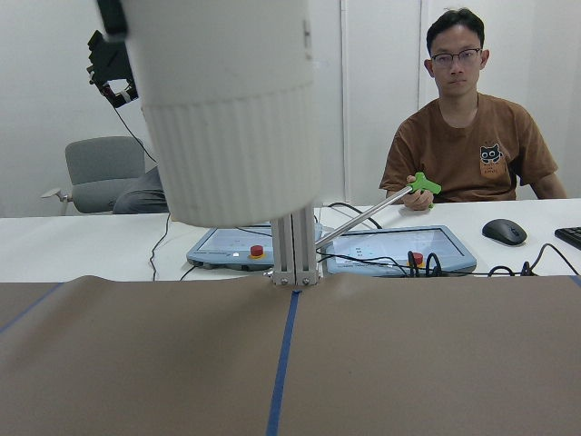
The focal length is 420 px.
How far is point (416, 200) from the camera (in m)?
1.203
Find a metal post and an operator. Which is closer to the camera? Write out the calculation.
Metal post: at (294, 246), depth ≈ 60.8 cm
Operator: at (467, 145), depth ≈ 144.4 cm
Depths: 60.8 < 144.4
Answer: metal post
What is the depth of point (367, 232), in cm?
102.0
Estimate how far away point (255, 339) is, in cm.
51.3
